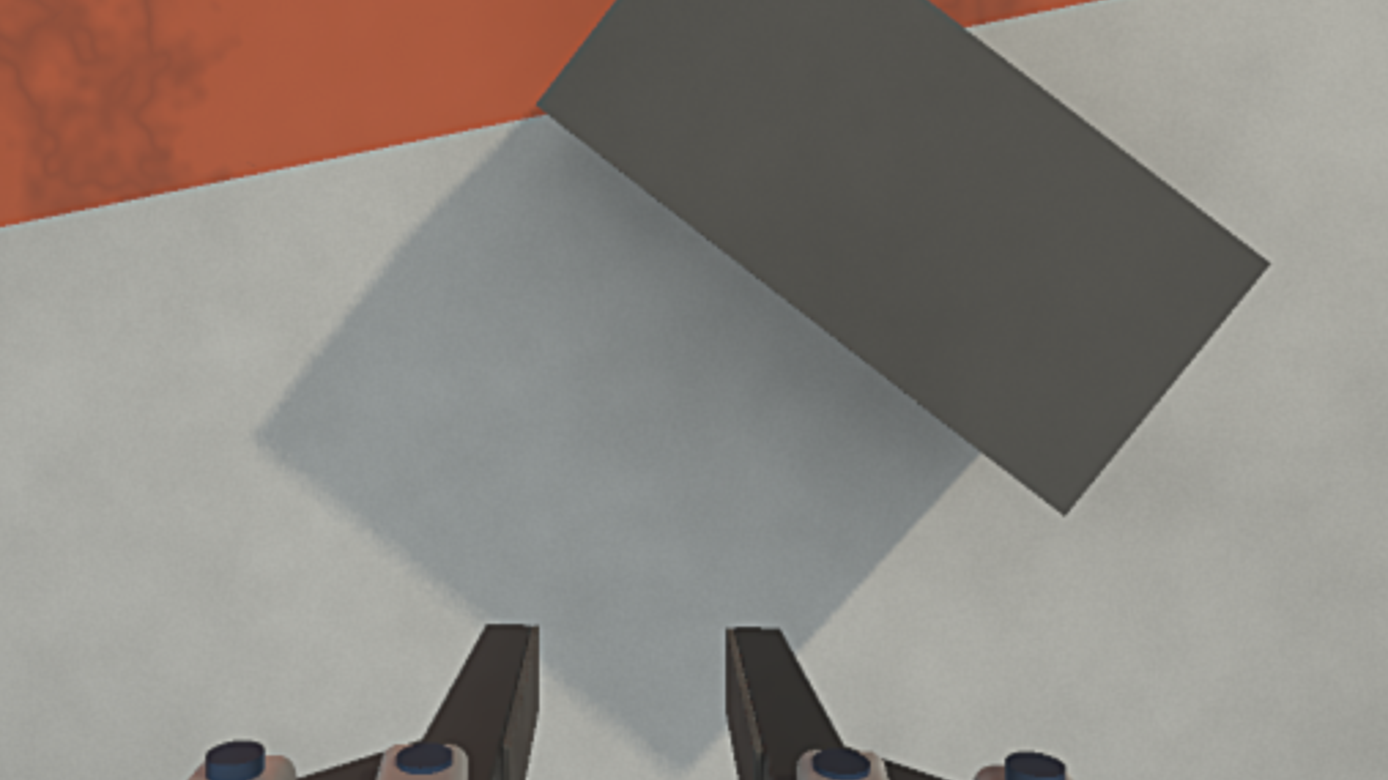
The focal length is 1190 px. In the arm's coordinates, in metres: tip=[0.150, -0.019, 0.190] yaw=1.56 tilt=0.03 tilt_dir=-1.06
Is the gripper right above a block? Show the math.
Block: at (902, 184)
Spot straight below the gripper: (645, 451)
Offset right in the image: about 0.043 m
Offset up in the image: about 0.056 m
Image right, in the arm's axes = (cos(yaw), sin(yaw)) = (cos(1.56), sin(1.56)) = (0.011, 1.000)
Image up, in the arm's axes = (-sin(yaw), cos(yaw)) = (-1.000, 0.011)
Move = offset right * image right + offset up * image up = 0.043 * (0.011, 1.000) + 0.056 * (-1.000, 0.011) = (-0.056, 0.044) m
Goal = tip + move = (0.150, -0.019) + (-0.056, 0.044) = (0.094, 0.025) m
Length of the move = sqrt((-0.056)^2 + 0.044^2) = 0.071 m
Lined up (within 0.02 m)? 0.071 >= 0.02, so no
